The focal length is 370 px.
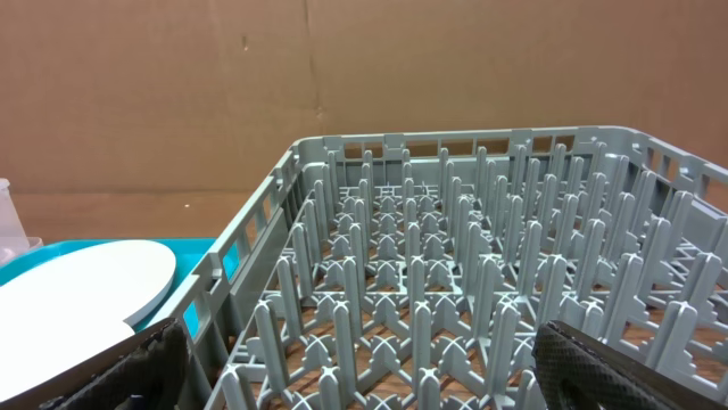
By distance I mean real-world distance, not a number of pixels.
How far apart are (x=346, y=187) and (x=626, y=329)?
0.395 metres

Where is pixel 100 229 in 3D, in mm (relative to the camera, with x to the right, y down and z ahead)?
(-408, 41, 574)

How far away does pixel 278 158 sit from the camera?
2.089ft

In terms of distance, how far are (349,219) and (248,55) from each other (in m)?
0.300

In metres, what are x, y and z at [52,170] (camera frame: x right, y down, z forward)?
(-0.593, -0.064, 0.703)

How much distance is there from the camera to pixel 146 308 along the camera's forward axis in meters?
0.362

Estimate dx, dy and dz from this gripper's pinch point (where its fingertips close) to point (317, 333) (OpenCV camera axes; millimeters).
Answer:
(-38, 82, 237)

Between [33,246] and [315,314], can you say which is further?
[33,246]

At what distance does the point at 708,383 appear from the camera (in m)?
0.253

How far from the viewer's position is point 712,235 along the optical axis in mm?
338

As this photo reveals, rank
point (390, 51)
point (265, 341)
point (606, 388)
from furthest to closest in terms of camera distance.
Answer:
1. point (390, 51)
2. point (265, 341)
3. point (606, 388)

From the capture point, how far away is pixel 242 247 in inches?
13.45

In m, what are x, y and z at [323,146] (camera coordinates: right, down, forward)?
(-0.057, -0.088, 0.571)

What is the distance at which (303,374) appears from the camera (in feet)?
0.930

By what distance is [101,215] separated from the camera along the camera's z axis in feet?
2.023

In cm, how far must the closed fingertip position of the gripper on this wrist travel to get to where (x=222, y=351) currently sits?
23.6

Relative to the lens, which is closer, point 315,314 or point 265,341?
point 265,341

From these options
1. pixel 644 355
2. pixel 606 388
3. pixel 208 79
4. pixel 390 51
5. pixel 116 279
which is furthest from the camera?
pixel 208 79

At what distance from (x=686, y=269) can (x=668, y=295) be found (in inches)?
1.66

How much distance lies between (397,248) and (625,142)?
0.366m

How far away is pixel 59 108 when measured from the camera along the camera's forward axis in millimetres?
645

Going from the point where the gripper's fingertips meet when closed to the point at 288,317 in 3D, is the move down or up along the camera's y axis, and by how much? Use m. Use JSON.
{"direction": "down", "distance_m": 0.062}

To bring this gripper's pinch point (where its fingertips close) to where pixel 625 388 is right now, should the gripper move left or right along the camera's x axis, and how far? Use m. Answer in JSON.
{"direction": "right", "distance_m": 0.047}

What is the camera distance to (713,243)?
1.117 ft

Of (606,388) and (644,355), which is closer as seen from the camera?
(606,388)

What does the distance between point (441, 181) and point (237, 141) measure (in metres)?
0.350

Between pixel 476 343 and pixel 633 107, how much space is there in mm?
464
